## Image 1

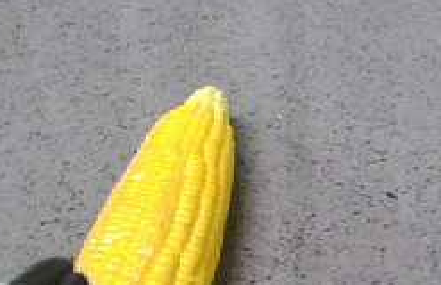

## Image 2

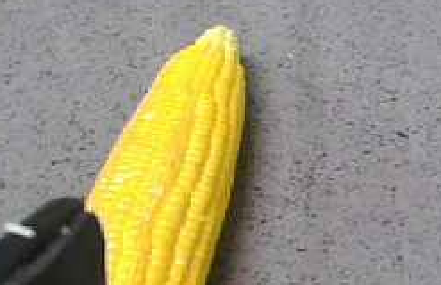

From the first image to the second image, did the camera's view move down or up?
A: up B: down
B
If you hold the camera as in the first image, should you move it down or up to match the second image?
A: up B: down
B
